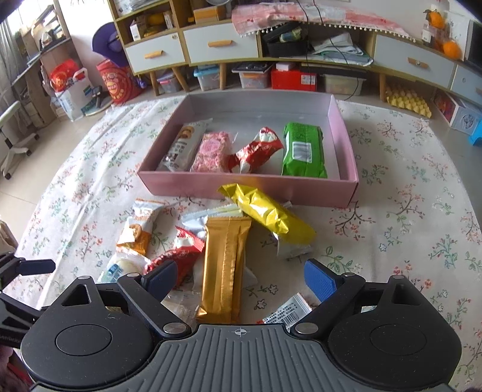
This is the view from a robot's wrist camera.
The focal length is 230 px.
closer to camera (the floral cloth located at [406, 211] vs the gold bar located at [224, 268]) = gold bar
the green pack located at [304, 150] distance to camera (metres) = 0.233
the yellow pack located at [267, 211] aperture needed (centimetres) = 2.2
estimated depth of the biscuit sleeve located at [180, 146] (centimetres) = 28.4
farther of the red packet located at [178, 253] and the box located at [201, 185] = box
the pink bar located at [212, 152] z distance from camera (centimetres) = 27.1
